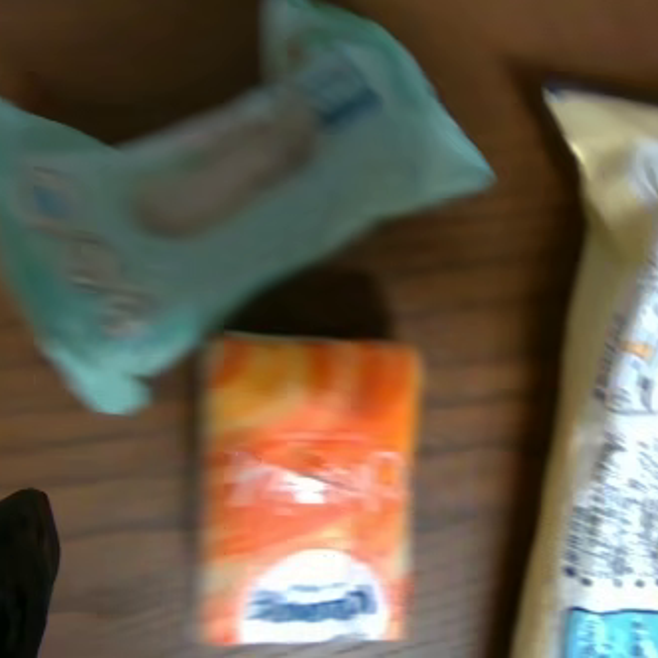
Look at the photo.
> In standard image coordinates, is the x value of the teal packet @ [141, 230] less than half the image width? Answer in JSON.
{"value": "yes"}
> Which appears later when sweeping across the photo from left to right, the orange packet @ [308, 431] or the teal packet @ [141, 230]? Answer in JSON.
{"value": "the orange packet"}
